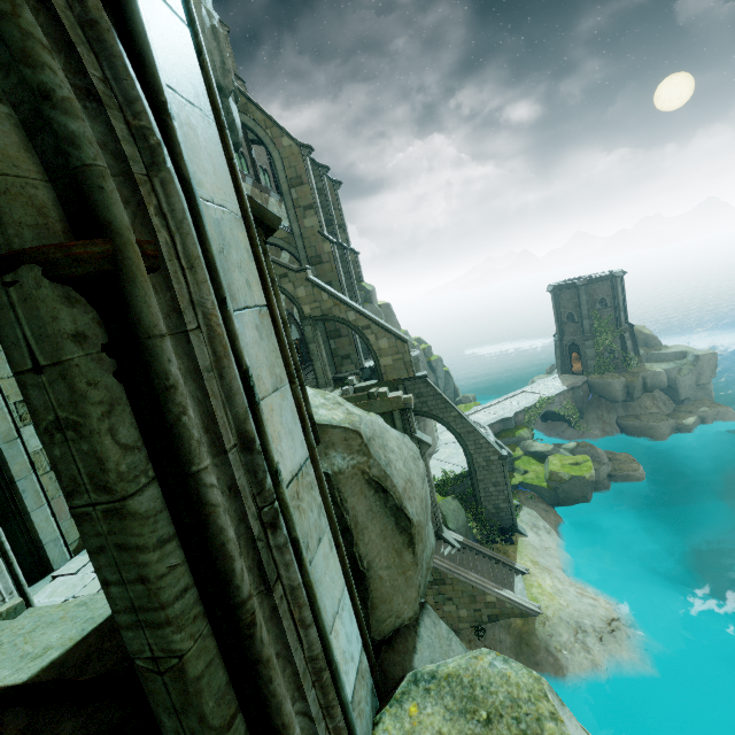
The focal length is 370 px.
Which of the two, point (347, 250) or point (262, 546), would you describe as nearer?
point (262, 546)

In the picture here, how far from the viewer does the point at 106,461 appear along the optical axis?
1362 millimetres

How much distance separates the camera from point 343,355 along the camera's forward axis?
27.3 meters

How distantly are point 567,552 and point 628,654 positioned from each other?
6.67 metres

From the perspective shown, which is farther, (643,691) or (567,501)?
(567,501)

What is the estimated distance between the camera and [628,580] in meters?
20.7

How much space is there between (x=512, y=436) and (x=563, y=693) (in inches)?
718

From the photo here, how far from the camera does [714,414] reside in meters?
33.3

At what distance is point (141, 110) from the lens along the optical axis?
144 cm

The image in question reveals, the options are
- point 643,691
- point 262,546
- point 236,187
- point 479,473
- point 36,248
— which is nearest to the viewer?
point 36,248

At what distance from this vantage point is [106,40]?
52.7 inches

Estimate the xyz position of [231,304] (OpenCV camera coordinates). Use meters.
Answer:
(-0.64, -0.29, 1.72)

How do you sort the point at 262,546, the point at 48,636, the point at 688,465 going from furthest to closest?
the point at 688,465 > the point at 48,636 > the point at 262,546

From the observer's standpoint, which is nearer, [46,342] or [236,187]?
[46,342]

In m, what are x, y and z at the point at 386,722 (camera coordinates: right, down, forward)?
(0.13, 2.37, 2.45)

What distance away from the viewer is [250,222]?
2100 millimetres

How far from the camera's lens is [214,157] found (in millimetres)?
1903

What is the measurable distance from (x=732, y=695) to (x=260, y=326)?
76.6ft

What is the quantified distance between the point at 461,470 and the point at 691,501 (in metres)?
19.2

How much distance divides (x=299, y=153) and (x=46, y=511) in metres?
24.0

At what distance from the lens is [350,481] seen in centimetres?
310

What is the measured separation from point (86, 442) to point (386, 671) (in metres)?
2.80

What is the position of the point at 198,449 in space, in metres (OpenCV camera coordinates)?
(-0.69, 0.34, 1.50)
